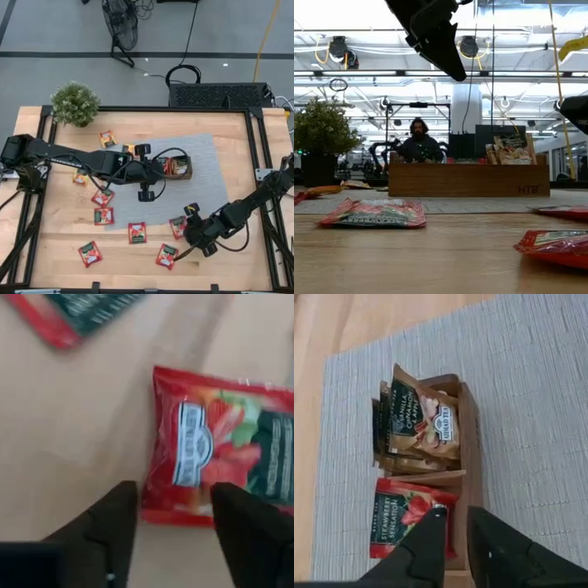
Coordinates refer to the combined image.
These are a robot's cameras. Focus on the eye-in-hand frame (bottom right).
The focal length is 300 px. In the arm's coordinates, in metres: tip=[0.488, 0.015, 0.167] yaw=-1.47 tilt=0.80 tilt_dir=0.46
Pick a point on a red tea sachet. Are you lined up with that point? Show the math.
Red tea sachet: pixel (400, 514)
Going straight down, the gripper lands at: (503, 553)
Error right in the image ≈ -0.076 m
Error up in the image ≈ 0.030 m
Image right, in the arm's axes = (cos(yaw), sin(yaw)) = (cos(-1.47), sin(-1.47)) = (0.101, -0.995)
Image up, in the arm's axes = (-sin(yaw), cos(yaw)) = (0.995, 0.101)
Move = error right × image right + error up × image up = -0.076 × (0.101, -0.995) + 0.030 × (0.995, 0.101) = (0.022, 0.079) m
Target = tip + move = (0.488, 0.015) + (0.022, 0.079) = (0.510, 0.094) m
Distance to move = √(0.022² + 0.079²) = 0.082 m
Lined up (within 0.02 m)? 0.082 ≥ 0.02, so no
